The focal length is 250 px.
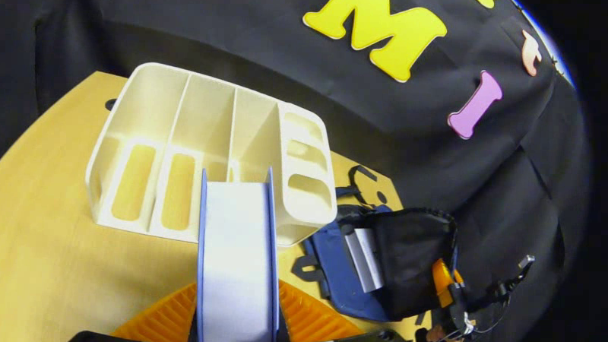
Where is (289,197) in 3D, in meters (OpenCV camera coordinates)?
(-0.019, 0.042, 0.338)

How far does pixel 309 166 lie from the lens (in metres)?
0.41

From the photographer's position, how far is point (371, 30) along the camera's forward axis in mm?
506

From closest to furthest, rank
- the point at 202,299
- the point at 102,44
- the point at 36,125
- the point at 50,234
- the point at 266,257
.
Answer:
1. the point at 202,299
2. the point at 266,257
3. the point at 50,234
4. the point at 36,125
5. the point at 102,44

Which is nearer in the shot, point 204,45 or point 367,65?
point 204,45

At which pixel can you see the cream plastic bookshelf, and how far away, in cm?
(175, 134), 39.7 cm

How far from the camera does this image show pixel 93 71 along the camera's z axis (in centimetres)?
42.6

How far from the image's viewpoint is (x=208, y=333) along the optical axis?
83 mm

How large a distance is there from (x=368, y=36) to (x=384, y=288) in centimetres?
67.4

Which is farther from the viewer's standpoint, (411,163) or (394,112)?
(411,163)

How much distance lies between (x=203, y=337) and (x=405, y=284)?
47.8 cm

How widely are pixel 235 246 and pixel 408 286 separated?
1.540ft

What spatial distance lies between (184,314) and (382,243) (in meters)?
0.49

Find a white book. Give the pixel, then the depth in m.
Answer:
(236, 286), 0.102 m

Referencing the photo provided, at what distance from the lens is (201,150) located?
1.470 ft

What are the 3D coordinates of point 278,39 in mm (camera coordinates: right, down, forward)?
(-37, -361, 502)

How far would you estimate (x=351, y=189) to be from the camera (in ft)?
2.23

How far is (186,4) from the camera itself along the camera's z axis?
378 mm

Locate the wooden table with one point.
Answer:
[31,264]

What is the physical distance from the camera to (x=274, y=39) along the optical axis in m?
0.50
